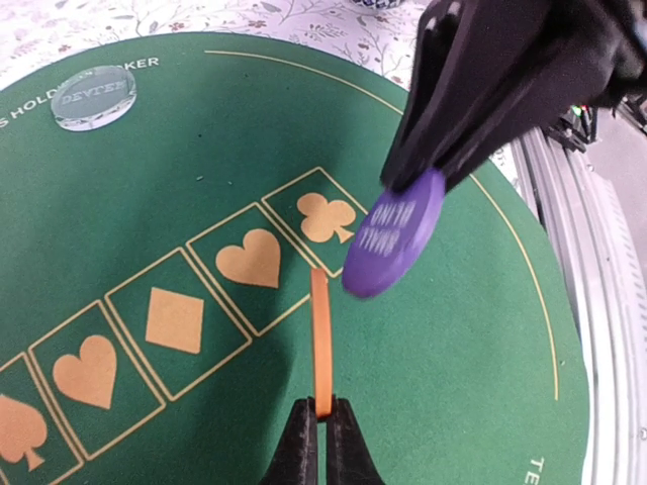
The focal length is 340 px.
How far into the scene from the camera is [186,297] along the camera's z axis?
139 mm

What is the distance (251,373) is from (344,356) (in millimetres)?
40

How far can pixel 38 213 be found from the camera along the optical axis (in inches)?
5.40

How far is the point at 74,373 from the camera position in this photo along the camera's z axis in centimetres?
10.9

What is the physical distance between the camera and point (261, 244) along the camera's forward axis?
16.1 cm

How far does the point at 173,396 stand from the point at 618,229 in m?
0.39

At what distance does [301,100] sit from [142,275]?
0.15 meters

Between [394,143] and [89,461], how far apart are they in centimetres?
16.5

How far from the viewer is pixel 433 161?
0.317 ft

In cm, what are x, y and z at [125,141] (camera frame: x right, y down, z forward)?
(-11.3, -5.6, 17.3)

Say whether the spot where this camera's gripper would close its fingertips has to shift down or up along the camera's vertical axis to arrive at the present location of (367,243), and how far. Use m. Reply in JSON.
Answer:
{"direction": "up", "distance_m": 0.050}

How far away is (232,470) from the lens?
108 millimetres

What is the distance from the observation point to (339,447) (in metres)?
0.07

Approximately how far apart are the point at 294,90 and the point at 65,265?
0.600 feet

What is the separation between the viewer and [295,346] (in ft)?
0.46

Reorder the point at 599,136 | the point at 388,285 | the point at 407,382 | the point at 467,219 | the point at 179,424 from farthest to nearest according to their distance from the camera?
the point at 599,136
the point at 467,219
the point at 407,382
the point at 179,424
the point at 388,285

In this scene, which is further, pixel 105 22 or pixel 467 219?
pixel 105 22

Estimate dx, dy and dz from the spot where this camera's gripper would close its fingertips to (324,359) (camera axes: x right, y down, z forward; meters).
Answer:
(0.000, -0.023, -0.015)

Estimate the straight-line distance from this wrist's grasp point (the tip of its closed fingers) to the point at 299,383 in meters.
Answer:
0.04

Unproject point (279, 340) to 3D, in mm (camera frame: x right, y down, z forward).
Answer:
(-17, 43, 140)

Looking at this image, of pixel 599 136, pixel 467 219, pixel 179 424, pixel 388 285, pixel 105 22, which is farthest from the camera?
pixel 599 136

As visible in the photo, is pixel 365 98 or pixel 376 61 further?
pixel 376 61

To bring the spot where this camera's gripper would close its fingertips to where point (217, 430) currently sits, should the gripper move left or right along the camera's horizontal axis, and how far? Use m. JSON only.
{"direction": "left", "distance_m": 0.040}

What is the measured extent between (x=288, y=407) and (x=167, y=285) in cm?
7.3

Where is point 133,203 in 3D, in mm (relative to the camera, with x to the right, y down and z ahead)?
(-94, -17, 155)

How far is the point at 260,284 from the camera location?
15.1 cm

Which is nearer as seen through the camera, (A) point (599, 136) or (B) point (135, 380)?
(B) point (135, 380)
